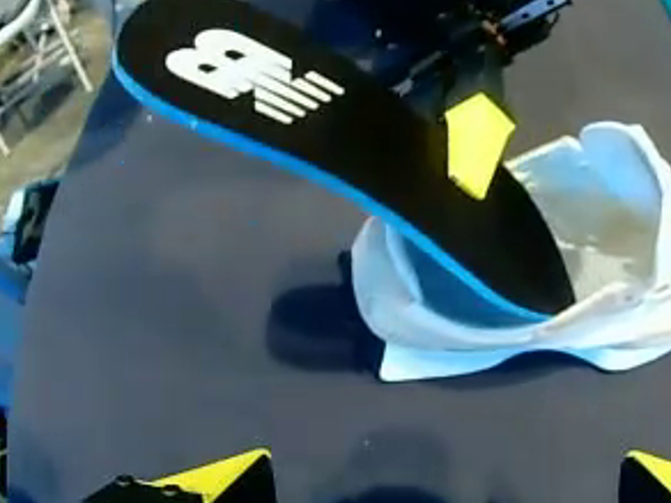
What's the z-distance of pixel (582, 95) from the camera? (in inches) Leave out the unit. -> 15.0
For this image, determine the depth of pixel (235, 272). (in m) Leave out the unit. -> 0.349
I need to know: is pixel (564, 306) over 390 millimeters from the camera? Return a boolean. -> False
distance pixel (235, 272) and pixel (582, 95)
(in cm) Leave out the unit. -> 33.3
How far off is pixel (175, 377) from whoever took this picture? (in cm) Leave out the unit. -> 32.2
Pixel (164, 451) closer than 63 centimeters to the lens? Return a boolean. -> True
